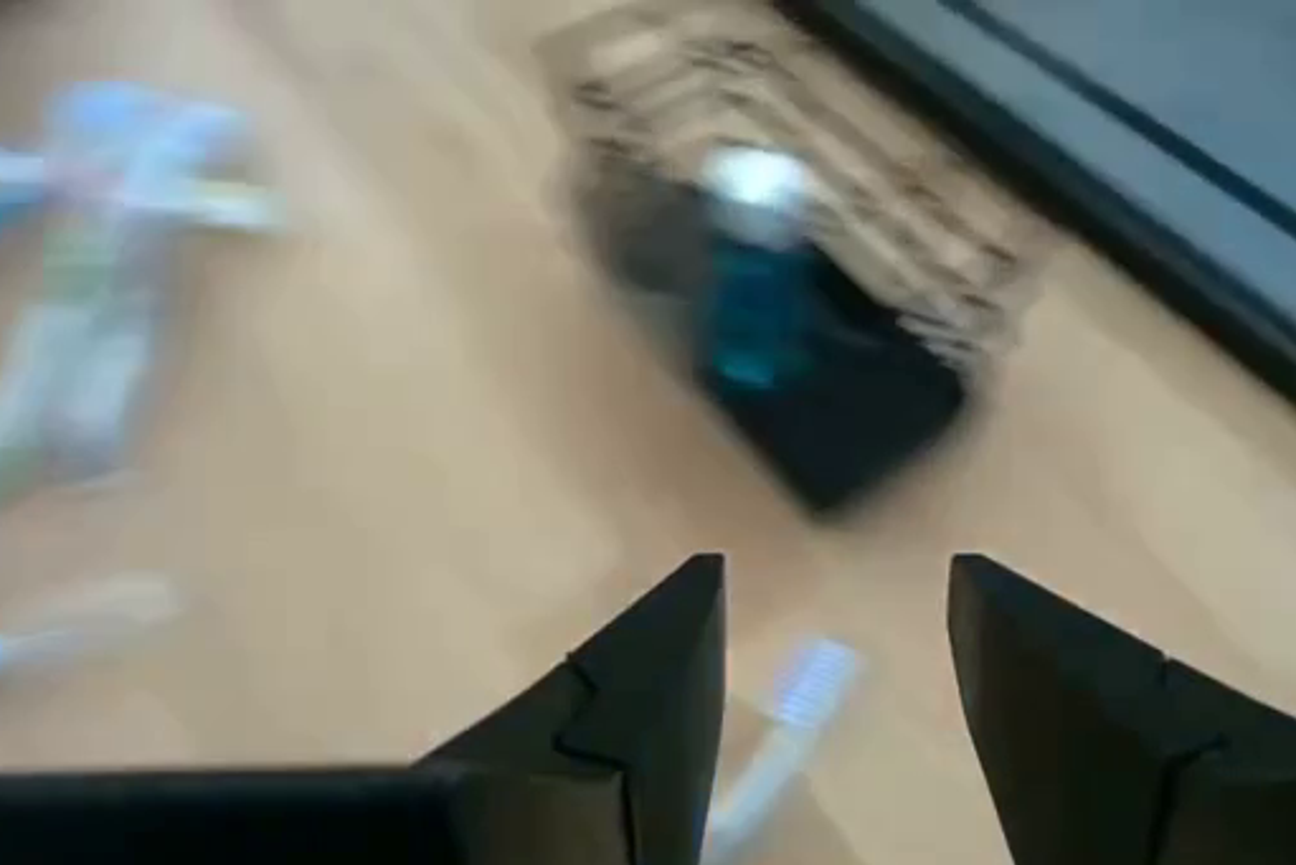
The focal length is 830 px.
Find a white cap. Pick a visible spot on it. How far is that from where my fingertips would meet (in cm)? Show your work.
Where the fingertips would meet: at (849, 589), depth: about 10.9 cm
White cap: at (754, 176), depth: about 23.3 cm
Ahead = object depth - fingertip depth = 23.3 - 10.9 = 12.4 cm
Right of the fingertips: about -1.5 cm
Down from the fingertips: about -9.6 cm
Distance = sqrt(ahead^2 + right^2 + down^2) = sqrt(12.4^2 + (-1.5)^2 + (-9.6)^2) = 15.8 cm
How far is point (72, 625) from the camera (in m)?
0.261
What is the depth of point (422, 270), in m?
0.343
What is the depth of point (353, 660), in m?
0.259
